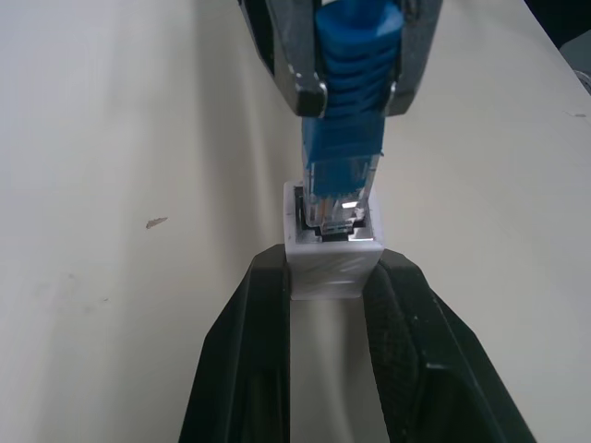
- Estimate the true distance between the spot at (573, 87) and the white coupler @ (332, 254).
A. 216 millimeters
B. 319 millimeters
C. 146 millimeters
- C.
- Is it the case that the white coupler @ (332, 254) lies farther from the camera than the spot at (211, 138)?
A. Yes
B. No
- B.
- The spot at (135, 270): less than 200 millimeters from camera?
A. Yes
B. No
- A.
